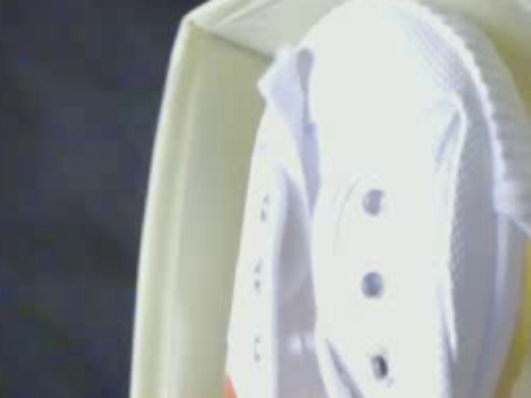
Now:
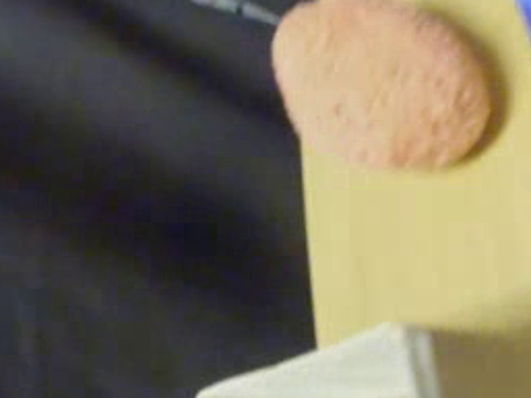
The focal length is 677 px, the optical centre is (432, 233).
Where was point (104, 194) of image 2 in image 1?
out of view
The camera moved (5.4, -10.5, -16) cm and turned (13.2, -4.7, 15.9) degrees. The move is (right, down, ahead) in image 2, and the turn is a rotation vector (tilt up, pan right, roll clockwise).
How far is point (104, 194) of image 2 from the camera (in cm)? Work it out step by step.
Match in image 1: out of view, so can't triangulate
Depth ≈ 64.4 cm
